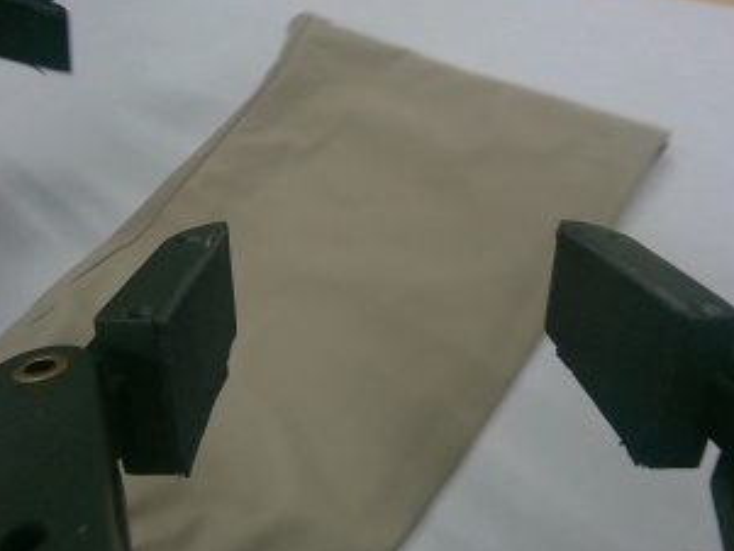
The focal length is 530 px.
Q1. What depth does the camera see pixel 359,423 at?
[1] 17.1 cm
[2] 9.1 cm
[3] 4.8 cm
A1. 1

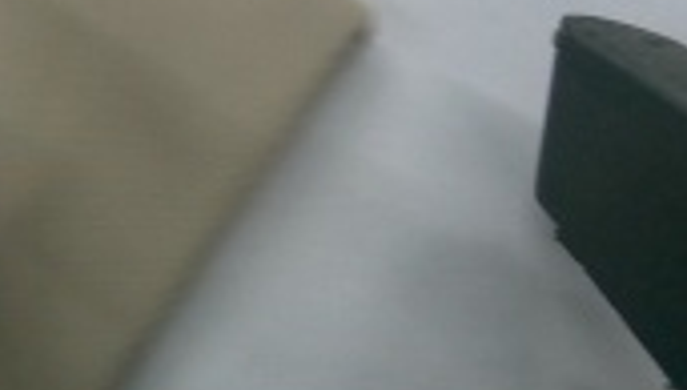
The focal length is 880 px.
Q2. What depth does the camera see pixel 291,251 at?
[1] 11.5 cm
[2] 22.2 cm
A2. 1

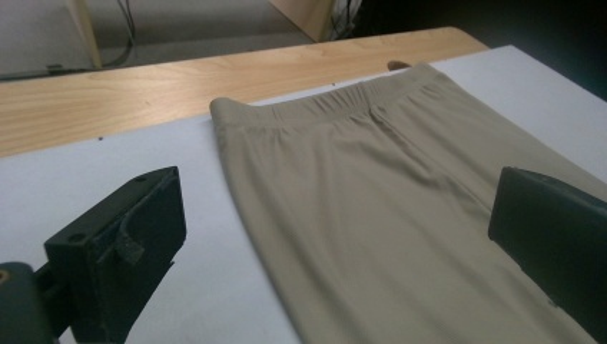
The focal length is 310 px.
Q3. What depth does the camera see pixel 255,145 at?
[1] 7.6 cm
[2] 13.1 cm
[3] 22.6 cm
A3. 3

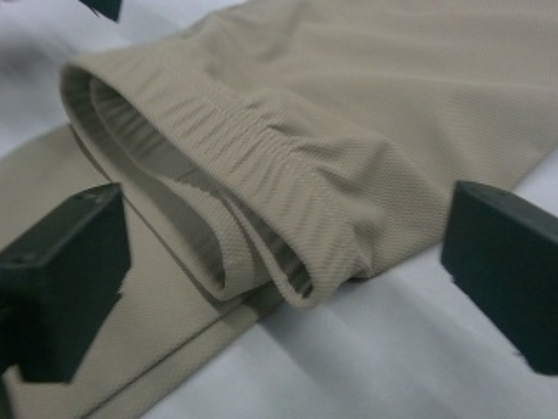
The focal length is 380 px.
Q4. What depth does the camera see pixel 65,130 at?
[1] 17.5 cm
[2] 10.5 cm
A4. 1

